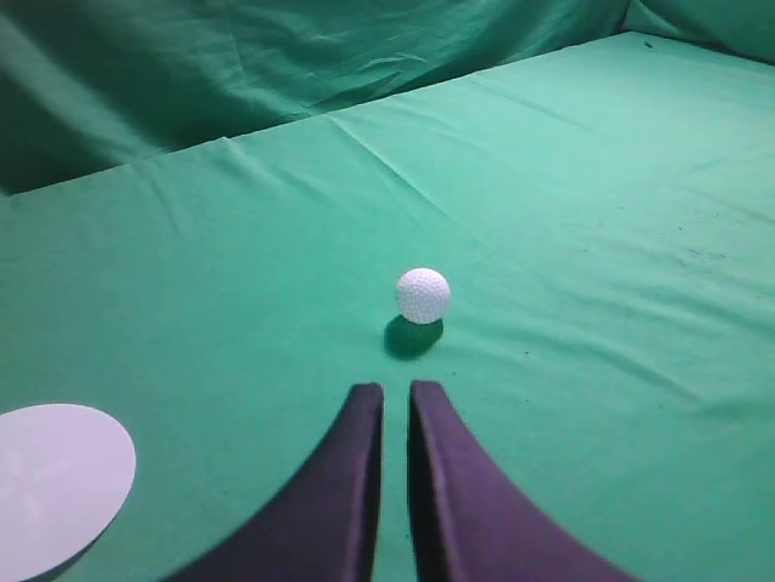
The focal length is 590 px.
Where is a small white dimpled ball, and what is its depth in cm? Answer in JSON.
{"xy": [424, 294], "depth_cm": 40.7}
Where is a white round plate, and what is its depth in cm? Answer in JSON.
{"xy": [68, 460], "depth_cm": 35.0}
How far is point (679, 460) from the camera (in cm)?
33.0
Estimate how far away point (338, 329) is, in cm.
43.2
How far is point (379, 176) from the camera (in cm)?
61.6
